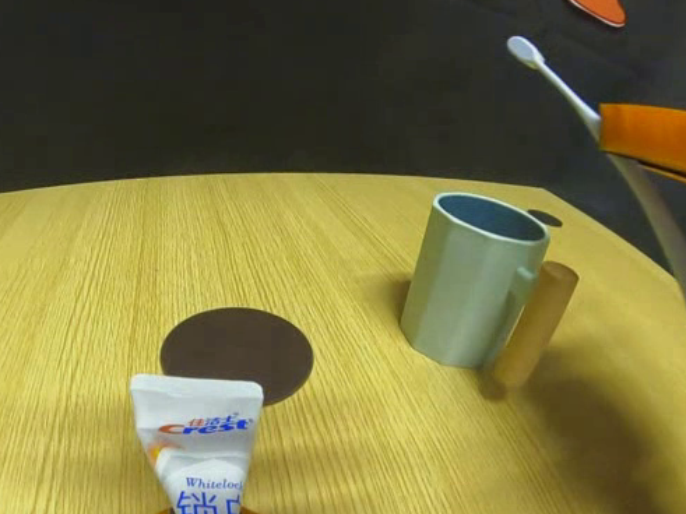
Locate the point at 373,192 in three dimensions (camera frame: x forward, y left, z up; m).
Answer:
(0.580, -0.043, 0.096)

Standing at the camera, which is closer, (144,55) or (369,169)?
(144,55)

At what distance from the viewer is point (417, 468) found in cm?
21.6

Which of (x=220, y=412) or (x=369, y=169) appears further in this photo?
(x=369, y=169)

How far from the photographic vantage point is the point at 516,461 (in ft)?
0.753

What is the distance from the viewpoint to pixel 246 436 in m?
0.138

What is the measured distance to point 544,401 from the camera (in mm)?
281

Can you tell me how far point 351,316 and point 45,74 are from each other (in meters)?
0.439

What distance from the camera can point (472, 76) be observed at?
0.581 metres

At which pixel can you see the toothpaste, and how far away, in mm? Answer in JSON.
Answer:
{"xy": [200, 468], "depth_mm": 123}

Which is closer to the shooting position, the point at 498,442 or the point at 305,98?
the point at 498,442

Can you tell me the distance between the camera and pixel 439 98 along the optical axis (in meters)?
0.599

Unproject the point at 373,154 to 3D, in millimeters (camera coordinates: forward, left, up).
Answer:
(628, -50, 166)

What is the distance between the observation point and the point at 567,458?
0.237 metres

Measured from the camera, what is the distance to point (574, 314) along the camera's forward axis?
0.393m

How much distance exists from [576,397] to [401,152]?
17.90 inches

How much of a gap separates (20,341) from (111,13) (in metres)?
0.402

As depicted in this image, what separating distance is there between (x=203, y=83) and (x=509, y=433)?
492 millimetres
